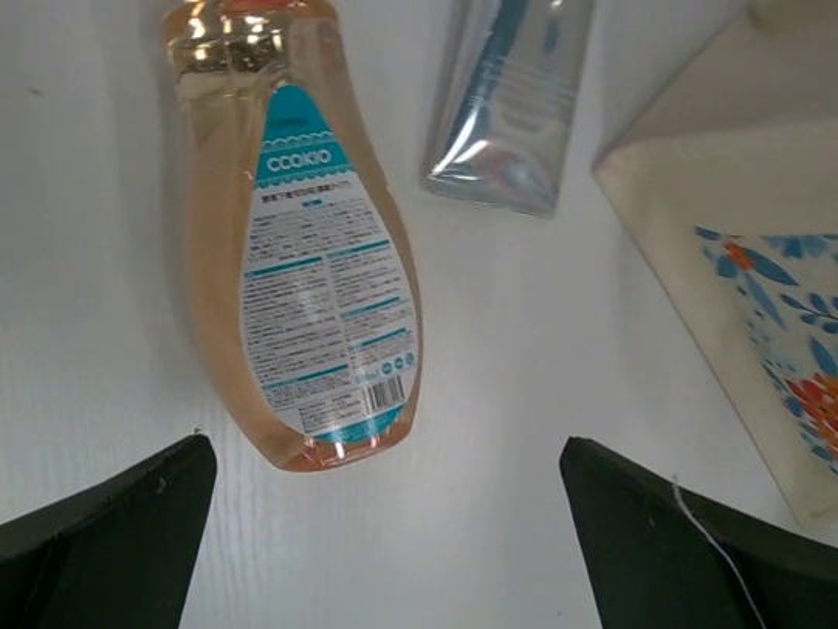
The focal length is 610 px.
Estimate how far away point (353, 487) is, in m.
0.287
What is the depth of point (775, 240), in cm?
27.3
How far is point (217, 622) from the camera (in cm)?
26.9
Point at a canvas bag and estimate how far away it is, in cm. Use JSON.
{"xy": [748, 185], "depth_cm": 26.2}
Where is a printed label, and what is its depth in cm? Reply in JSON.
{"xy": [329, 318], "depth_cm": 21.5}
